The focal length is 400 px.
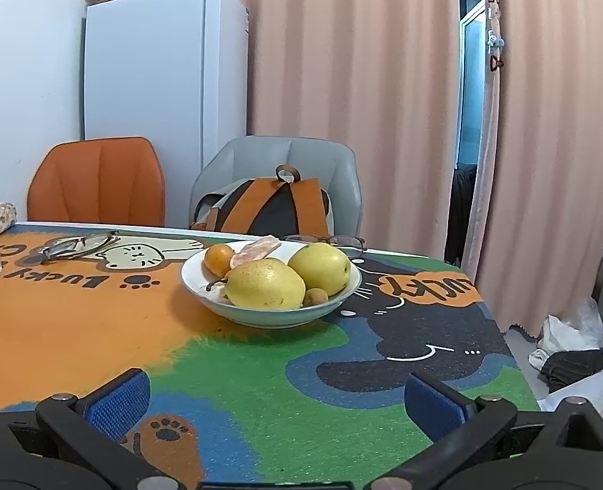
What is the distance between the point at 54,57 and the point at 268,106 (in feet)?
2.952

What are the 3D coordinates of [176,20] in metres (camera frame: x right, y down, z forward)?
(-0.401, -0.759, 1.128)

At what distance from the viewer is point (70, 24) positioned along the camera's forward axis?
109.7 centimetres

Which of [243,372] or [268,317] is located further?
[268,317]

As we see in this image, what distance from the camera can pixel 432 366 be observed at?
13.59 inches

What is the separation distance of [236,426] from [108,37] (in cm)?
140.0

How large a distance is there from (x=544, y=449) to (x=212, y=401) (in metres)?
0.264

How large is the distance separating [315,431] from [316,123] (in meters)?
1.520

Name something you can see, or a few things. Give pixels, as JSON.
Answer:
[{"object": "white bowl", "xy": [350, 293]}]

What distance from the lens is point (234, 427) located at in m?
0.260

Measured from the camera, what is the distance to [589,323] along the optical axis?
1501mm

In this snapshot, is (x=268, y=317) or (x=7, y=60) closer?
(x=268, y=317)

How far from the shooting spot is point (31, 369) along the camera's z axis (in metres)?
0.285

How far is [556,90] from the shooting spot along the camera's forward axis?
139.2cm

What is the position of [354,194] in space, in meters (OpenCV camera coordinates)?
(0.129, -0.124, 0.959)

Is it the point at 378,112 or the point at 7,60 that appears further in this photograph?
the point at 378,112

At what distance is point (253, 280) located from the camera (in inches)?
14.66

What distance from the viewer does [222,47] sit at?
119.8cm
